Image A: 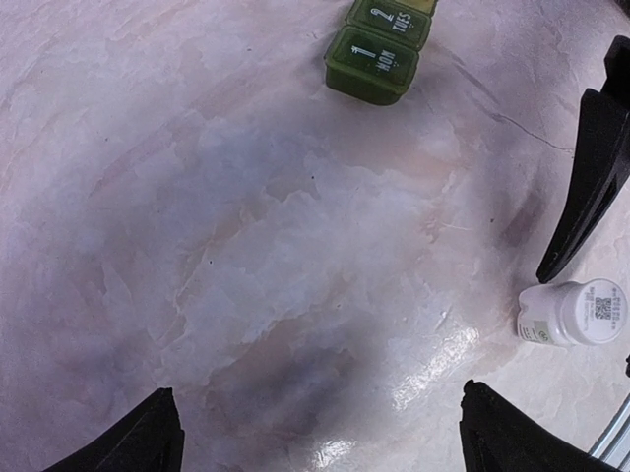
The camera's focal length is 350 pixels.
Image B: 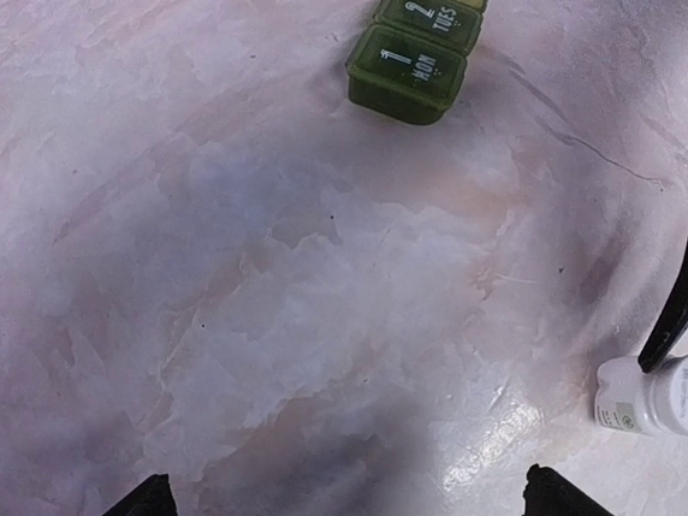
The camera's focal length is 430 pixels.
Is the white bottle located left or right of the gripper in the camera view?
Right

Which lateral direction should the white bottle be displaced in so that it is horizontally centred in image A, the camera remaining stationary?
Left

